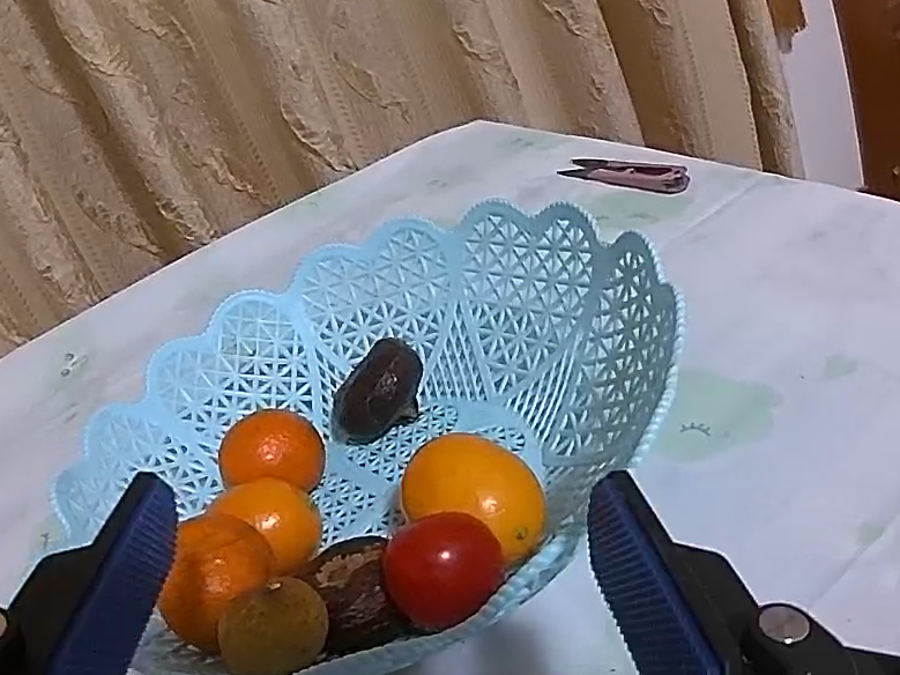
Checking: how far is the dark fruit at (373, 398) from my camera right now? Report lengths in cm. A rough figure will do.
Answer: 26cm
Does a 1.2cm opening suffice to grasp the dark fruit at (373, 398) across its width?
Answer: no
Estimate the physical length of the dark fruit at (373, 398) from the picture. Report lengths in cm. A rough figure will do.
Answer: 4cm
Compare the orange at (270, 444) with the red cherry tomato at (444, 564): which one is closer to the camera?
Answer: the red cherry tomato
what's the real distance the red cherry tomato at (444, 564) to the dark fruit at (373, 398)
Report lengths in cm. A rough figure will do.
Answer: 11cm
How far would I have to move to get from the orange at (270, 444) to the basket at (547, 334) in a straight line? Report lengths in cm. A rough figure will do.
Answer: 11cm
